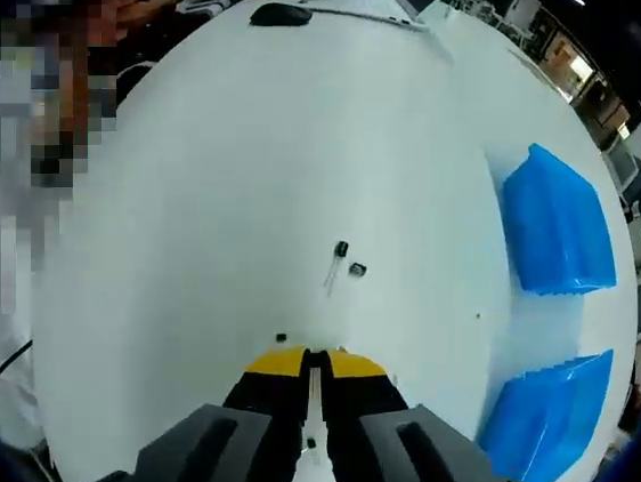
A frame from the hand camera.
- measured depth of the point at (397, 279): 14.3 cm
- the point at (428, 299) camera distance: 14.0 cm
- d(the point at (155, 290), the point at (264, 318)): 7.4 cm
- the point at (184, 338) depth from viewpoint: 11.9 cm
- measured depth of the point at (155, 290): 12.6 cm
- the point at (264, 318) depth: 12.9 cm
